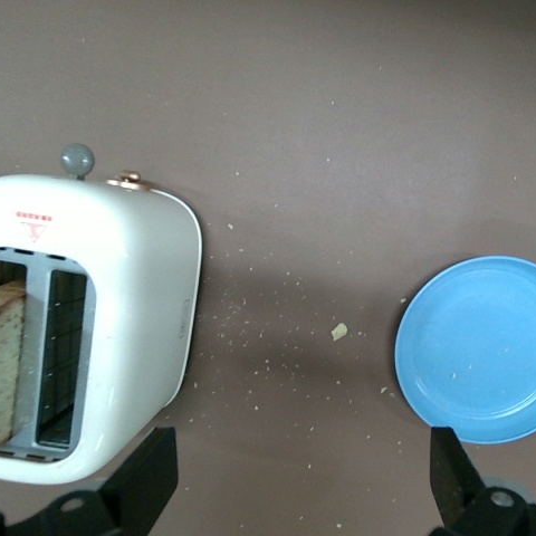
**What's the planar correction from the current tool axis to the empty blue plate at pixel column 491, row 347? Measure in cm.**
In gripper coordinates, pointing the fingers straight at the empty blue plate at pixel column 491, row 347 calls for a shift of 18.0 centimeters right and 4.4 centimeters down.

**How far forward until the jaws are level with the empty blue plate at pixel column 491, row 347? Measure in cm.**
Something like 29.5 centimeters.

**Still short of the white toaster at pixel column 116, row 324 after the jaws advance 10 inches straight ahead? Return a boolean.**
False

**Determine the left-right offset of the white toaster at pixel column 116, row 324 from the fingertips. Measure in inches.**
Roughly 5.4 inches left.

